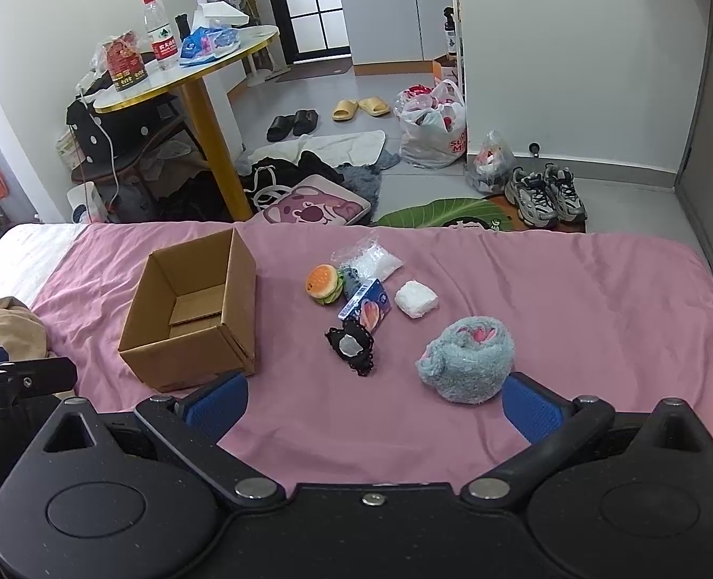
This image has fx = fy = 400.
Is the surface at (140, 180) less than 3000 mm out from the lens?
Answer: Yep.
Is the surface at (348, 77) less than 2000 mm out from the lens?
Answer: Nope.
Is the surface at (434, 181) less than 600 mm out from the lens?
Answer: Nope.
